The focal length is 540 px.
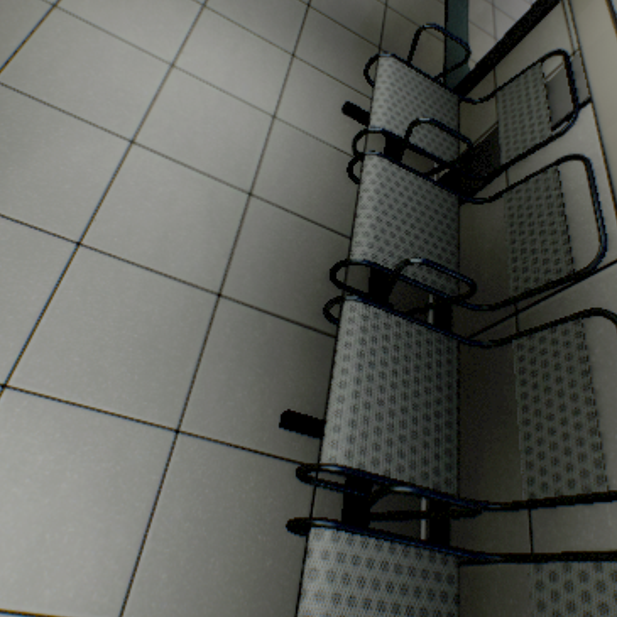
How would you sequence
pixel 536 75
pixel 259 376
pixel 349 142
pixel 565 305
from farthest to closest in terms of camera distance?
pixel 349 142 > pixel 536 75 > pixel 259 376 > pixel 565 305

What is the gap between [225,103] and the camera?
243 centimetres

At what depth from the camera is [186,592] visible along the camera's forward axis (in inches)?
66.1

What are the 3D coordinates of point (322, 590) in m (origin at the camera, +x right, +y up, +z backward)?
(0.04, -0.65, -1.37)

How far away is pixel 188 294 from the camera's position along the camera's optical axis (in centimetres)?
201

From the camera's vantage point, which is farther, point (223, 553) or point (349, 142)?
point (349, 142)

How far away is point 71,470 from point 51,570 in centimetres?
24

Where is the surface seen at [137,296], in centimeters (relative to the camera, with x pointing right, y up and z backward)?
(-57, 5, -192)

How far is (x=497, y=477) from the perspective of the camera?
1.86 metres

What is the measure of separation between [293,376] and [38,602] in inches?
37.1

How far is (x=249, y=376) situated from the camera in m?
2.00

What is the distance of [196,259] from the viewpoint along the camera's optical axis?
81.7 inches

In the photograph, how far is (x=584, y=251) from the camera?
70.2 inches

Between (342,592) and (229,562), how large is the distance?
49 centimetres

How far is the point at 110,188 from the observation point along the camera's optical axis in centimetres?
203

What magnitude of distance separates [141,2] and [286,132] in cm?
89

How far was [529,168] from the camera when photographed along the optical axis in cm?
221

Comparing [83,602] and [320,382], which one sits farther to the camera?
[320,382]

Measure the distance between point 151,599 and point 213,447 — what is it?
0.42 metres

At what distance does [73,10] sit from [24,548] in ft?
6.57

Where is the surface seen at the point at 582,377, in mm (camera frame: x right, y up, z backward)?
(801, -196, -1538)

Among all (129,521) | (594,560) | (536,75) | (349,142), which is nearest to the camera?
(594,560)

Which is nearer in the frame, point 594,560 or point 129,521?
point 594,560
